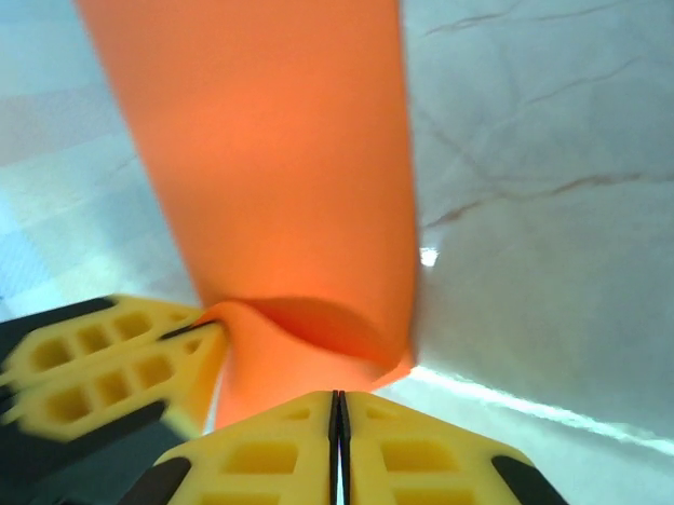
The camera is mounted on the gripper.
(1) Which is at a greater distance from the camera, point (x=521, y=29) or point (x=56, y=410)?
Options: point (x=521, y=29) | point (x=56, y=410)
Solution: point (x=56, y=410)
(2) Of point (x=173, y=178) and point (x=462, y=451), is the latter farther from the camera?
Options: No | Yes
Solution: No
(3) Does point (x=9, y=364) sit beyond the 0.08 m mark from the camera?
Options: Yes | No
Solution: Yes
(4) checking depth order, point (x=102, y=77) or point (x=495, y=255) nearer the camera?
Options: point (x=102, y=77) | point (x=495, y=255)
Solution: point (x=495, y=255)
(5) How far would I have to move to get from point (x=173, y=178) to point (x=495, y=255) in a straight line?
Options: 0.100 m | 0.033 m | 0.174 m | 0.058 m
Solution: 0.100 m
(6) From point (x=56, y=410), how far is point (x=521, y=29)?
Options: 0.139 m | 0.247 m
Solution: 0.139 m
